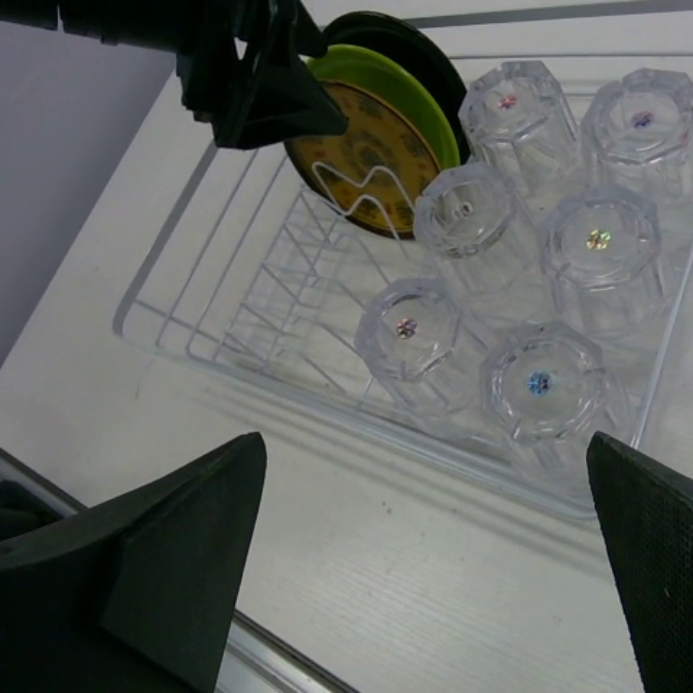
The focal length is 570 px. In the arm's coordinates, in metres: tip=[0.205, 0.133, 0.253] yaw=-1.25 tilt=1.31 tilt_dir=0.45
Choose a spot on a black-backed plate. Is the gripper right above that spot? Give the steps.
Black-backed plate: pixel (378, 32)
Going straight down, the gripper lands at: (588, 525)
Gap right in the picture: about -0.081 m
Gap up in the picture: about 0.314 m
Picture right, in the arm's axes = (cos(yaw), sin(yaw)) = (cos(-1.25), sin(-1.25)) = (0.315, -0.949)
Picture up, in the arm's axes = (-sin(yaw), cos(yaw)) = (0.949, 0.315)
Move = gap right * picture right + gap up * picture up = -0.081 * (0.315, -0.949) + 0.314 * (0.949, 0.315) = (0.272, 0.176) m
New position = tip + move = (0.205, 0.133) + (0.272, 0.176) = (0.477, 0.309) m
Distance to move = sqrt(0.272^2 + 0.176^2) = 0.324 m
Lined up (within 0.02 m)? 0.324 >= 0.02, so no
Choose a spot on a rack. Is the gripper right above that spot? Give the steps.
Rack: pixel (253, 285)
Going straight down, the gripper lands at: (588, 525)
Gap right in the picture: about -0.289 m
Gap up in the picture: about 0.235 m
Picture right, in the arm's axes = (cos(yaw), sin(yaw)) = (cos(-1.25), sin(-1.25)) = (0.315, -0.949)
Picture up, in the arm's axes = (-sin(yaw), cos(yaw)) = (0.949, 0.315)
Move = gap right * picture right + gap up * picture up = -0.289 * (0.315, -0.949) + 0.235 * (0.949, 0.315) = (0.132, 0.348) m
New position = tip + move = (0.205, 0.133) + (0.132, 0.348) = (0.337, 0.481) m
Distance to move = sqrt(0.132^2 + 0.348^2) = 0.372 m
Lined up (within 0.02 m)? 0.372 >= 0.02, so no
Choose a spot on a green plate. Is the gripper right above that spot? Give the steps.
Green plate: pixel (363, 68)
Going straight down, the gripper lands at: (588, 525)
Gap right in the picture: about -0.093 m
Gap up in the picture: about 0.287 m
Picture right, in the arm's axes = (cos(yaw), sin(yaw)) = (cos(-1.25), sin(-1.25)) = (0.315, -0.949)
Picture up, in the arm's axes = (-sin(yaw), cos(yaw)) = (0.949, 0.315)
Move = gap right * picture right + gap up * picture up = -0.093 * (0.315, -0.949) + 0.287 * (0.949, 0.315) = (0.243, 0.179) m
New position = tip + move = (0.205, 0.133) + (0.243, 0.179) = (0.448, 0.312) m
Distance to move = sqrt(0.243^2 + 0.179^2) = 0.302 m
Lined up (within 0.02 m)? 0.302 >= 0.02, so no
